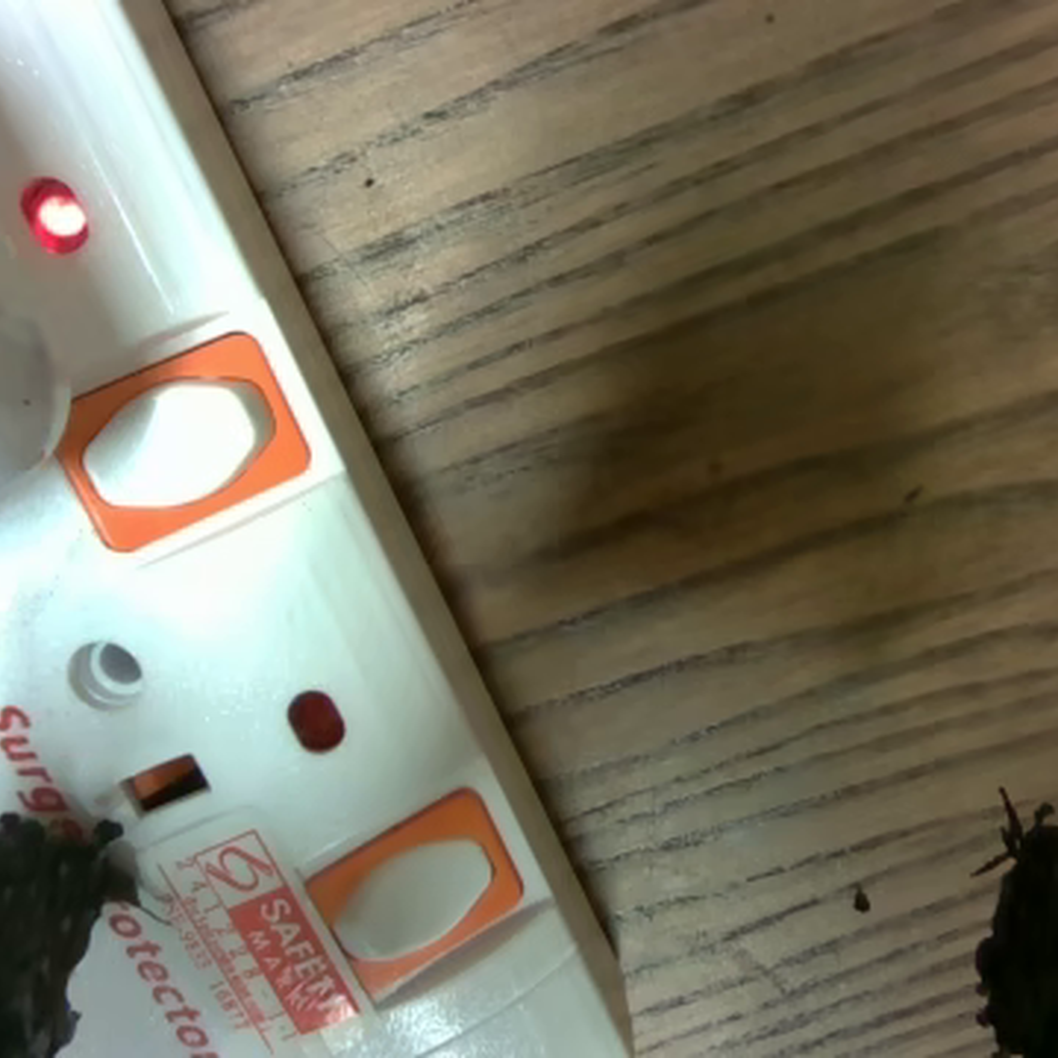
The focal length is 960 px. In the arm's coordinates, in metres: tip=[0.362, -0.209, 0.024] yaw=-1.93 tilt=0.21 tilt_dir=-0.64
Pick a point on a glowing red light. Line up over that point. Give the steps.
Glowing red light: at (51, 207)
Where the gripper would land: (539, 772)
Offset right in the picture: about -0.045 m
Offset up in the picture: about 0.064 m
Picture right, in the arm's axes = (cos(yaw), sin(yaw)) = (cos(-1.93), sin(-1.93)) = (-0.352, -0.936)
Picture up, in the arm's axes = (-sin(yaw), cos(yaw)) = (0.936, -0.352)
Move = offset right * picture right + offset up * picture up = -0.045 * (-0.352, -0.936) + 0.064 * (0.936, -0.352) = (0.076, 0.020) m
Goal = tip + move = (0.362, -0.209) + (0.076, 0.020) = (0.438, -0.189) m
Length of the move = sqrt(0.076^2 + 0.020^2) = 0.079 m
Lined up before moving (within 0.02 m)? 0.079 >= 0.02, so no
